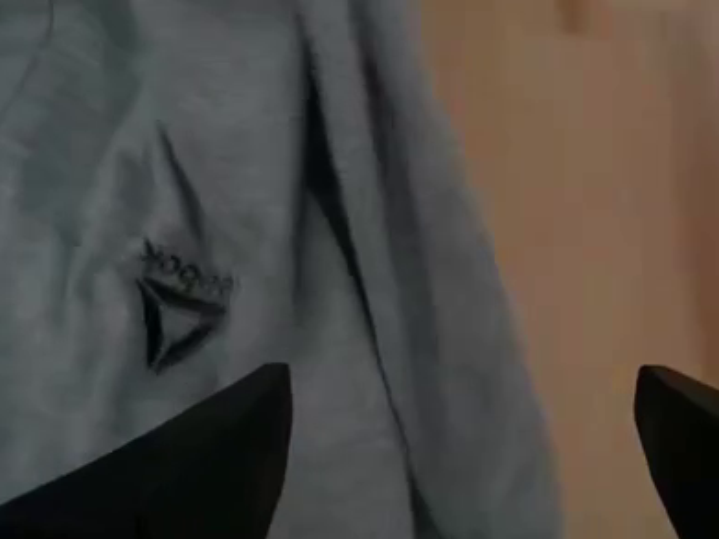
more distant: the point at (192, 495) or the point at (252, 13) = the point at (252, 13)
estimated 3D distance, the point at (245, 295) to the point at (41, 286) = 2.5 inches
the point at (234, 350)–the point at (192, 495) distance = 4.8 inches
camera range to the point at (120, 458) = 2.8 inches
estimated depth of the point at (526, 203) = 8.5 inches
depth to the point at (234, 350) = 7.5 inches
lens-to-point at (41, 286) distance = 7.8 inches
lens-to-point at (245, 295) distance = 7.8 inches
